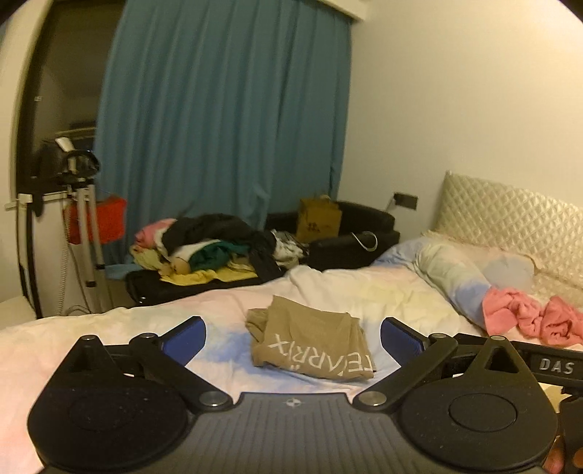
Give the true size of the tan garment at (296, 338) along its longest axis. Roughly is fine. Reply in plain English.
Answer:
I'd say 13 in.
